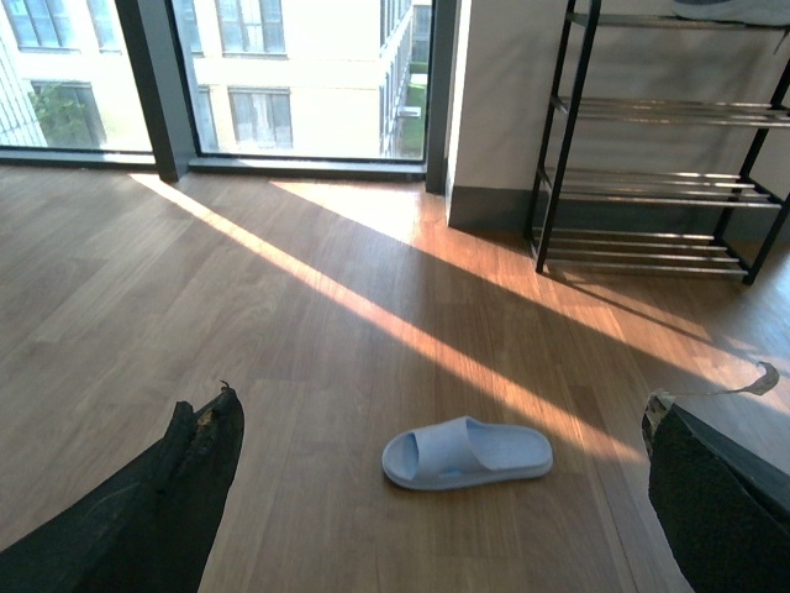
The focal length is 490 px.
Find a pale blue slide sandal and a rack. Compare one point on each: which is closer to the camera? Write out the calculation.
Pale blue slide sandal: pixel (464, 451), depth ~ 65.0 cm
Rack: pixel (709, 253), depth ~ 121.6 cm
Depths: 65.0 < 121.6
Answer: pale blue slide sandal
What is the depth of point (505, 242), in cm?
125.5
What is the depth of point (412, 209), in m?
1.42
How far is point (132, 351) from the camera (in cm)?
87.8
